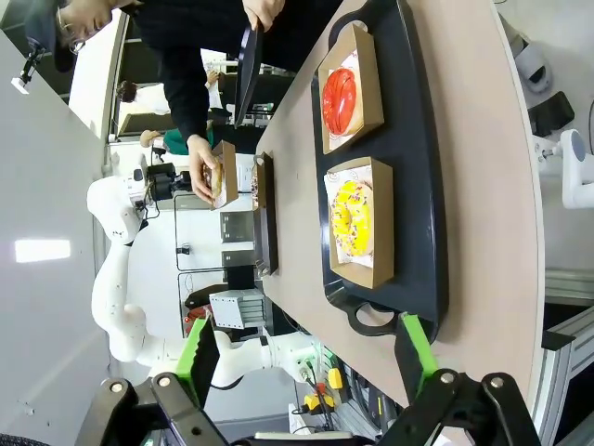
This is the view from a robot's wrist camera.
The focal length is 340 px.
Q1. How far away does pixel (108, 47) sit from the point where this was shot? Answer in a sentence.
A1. It's about 368.1 cm away.

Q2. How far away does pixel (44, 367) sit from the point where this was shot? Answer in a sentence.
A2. It's about 215.8 cm away.

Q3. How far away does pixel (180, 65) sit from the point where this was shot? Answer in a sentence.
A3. It's about 75.8 cm away.

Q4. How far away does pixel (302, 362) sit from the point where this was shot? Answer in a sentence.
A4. It's about 110.8 cm away.

